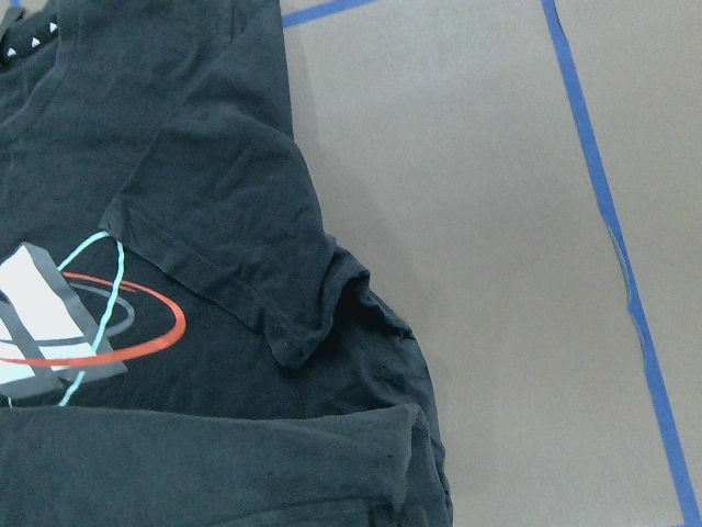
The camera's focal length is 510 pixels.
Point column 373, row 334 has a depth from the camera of 33.4 cm.
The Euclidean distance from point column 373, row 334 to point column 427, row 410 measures 5.8 cm.
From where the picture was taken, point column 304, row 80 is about 37.4 cm away.
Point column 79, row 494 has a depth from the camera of 24.7 cm.
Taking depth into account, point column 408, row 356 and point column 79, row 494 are 19.4 cm apart.
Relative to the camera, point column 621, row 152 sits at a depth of 33.6 cm.
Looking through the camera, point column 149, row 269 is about 36.7 cm away.
